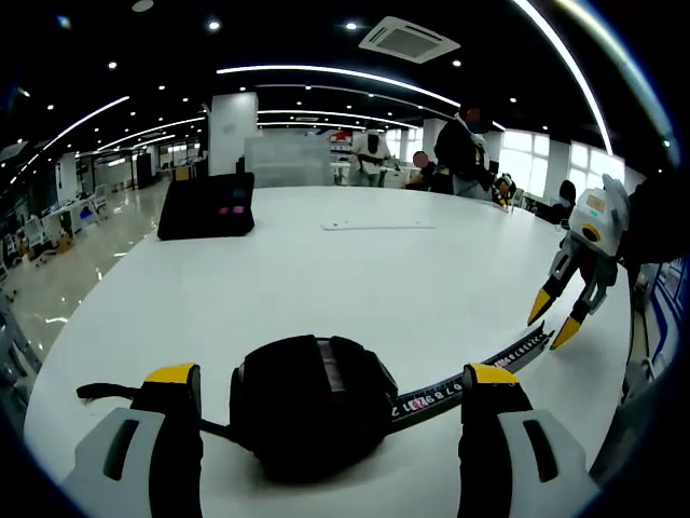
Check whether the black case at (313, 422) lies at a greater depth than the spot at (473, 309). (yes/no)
no
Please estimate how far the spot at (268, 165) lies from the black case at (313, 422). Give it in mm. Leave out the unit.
1196
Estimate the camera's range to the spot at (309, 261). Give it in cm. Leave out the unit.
35.7
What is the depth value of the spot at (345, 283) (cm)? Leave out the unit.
30.7
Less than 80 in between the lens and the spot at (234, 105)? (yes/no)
no
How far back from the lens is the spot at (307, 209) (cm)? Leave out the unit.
64.6
